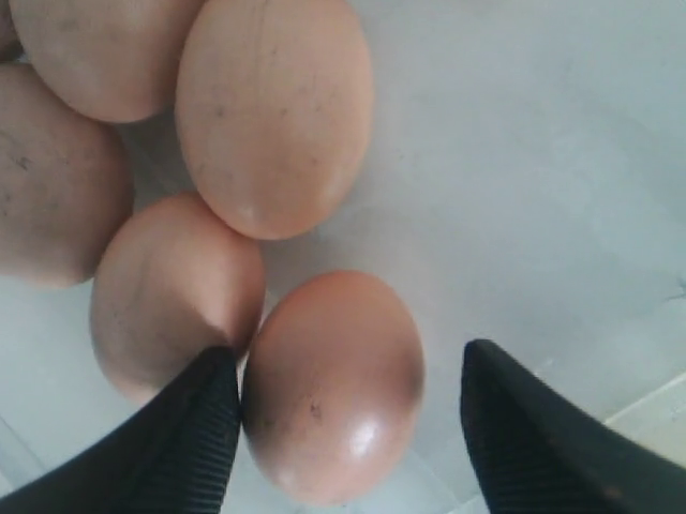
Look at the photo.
Can I get the width of the smooth brown egg at [179, 286]? I need it in centimeters. Answer in JSON. -> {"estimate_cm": 4.1}
